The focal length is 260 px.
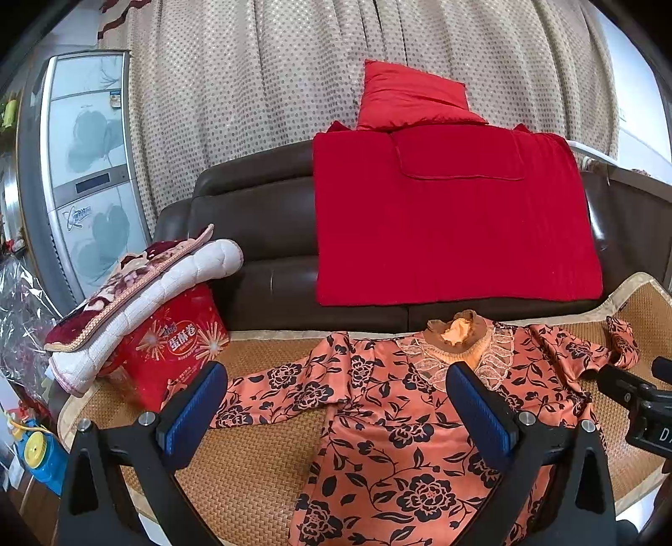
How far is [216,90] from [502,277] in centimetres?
113.5

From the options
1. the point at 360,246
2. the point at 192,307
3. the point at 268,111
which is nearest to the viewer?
the point at 192,307

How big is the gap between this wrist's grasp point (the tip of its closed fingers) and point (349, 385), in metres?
0.29

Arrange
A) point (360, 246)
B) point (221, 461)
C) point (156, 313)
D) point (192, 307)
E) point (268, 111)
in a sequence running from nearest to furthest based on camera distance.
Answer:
point (221, 461) → point (156, 313) → point (192, 307) → point (360, 246) → point (268, 111)

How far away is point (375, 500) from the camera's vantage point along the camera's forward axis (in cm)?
24.5

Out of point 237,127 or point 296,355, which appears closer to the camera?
point 296,355

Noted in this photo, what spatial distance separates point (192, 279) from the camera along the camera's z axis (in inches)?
18.26

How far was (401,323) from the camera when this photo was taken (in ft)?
1.98

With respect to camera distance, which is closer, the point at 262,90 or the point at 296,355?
the point at 296,355

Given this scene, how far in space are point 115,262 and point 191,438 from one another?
1169 millimetres

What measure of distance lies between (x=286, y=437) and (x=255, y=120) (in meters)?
0.96

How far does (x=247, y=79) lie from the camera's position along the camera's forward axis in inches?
26.41

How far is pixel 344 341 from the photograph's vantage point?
48.1cm

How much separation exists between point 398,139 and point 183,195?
2.854 ft

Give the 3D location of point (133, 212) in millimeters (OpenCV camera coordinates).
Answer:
(-921, -347, 880)

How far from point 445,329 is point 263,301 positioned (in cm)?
45.0

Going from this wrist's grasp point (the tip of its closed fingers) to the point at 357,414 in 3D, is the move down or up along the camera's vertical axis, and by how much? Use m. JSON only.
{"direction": "down", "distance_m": 0.166}

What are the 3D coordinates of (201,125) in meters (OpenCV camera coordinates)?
(-0.518, -0.630, 0.757)

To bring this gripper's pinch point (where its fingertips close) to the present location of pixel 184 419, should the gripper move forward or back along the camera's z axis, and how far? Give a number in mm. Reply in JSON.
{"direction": "back", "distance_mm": 61}

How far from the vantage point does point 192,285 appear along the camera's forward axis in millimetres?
471

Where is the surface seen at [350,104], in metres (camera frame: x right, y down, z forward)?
(0.055, -0.633, 0.725)

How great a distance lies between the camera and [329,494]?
259mm

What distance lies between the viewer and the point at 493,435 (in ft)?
0.21

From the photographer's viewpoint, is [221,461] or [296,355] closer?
[221,461]

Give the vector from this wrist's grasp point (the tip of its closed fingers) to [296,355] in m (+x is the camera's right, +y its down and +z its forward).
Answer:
(-0.082, 0.112, 0.409)

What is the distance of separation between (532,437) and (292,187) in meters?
0.74

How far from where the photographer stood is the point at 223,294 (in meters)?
0.67
